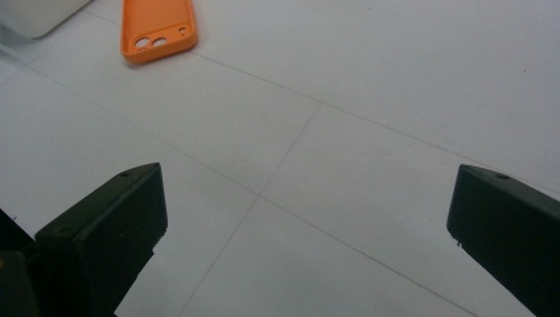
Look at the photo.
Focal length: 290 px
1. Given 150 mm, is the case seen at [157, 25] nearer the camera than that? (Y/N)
N
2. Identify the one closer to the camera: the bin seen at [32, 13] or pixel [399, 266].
pixel [399, 266]
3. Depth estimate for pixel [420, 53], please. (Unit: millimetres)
245
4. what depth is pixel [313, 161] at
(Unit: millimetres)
210
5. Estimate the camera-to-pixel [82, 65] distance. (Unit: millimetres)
294
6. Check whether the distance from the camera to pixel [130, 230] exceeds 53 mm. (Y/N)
Y
